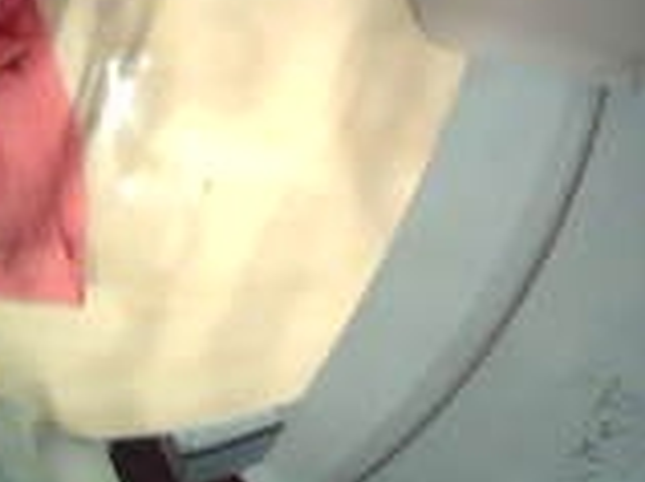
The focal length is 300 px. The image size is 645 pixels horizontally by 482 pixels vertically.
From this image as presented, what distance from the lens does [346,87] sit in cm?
21.4

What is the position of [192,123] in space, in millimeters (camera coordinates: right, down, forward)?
(-78, -64, 163)

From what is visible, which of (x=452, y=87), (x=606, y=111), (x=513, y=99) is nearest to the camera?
(x=452, y=87)

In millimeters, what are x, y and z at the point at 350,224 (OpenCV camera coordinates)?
(29, -16, 321)

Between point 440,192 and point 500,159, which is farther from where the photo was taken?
point 440,192

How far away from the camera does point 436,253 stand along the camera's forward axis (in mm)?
813

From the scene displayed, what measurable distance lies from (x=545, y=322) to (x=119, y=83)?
0.86 m

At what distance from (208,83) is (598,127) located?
0.79 meters

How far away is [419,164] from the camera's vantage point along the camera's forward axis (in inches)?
13.61

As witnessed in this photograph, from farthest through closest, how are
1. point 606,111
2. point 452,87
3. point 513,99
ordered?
point 513,99 > point 606,111 > point 452,87

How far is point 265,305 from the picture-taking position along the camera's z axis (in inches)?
12.26

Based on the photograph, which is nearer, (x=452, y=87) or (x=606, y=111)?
(x=452, y=87)

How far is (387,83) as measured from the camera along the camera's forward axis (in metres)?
0.24

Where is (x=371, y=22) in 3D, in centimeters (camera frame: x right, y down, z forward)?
(3.9, -16.4, 19.0)

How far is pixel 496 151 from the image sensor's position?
0.67m

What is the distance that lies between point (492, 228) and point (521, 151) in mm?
200

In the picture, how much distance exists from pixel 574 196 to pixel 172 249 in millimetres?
770

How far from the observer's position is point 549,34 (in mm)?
140

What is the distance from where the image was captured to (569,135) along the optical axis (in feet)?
1.83

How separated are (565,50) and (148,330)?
0.38 metres

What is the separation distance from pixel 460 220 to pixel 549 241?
0.23 meters

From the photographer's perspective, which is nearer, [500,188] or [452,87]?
[452,87]

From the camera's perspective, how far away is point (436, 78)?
0.28 meters
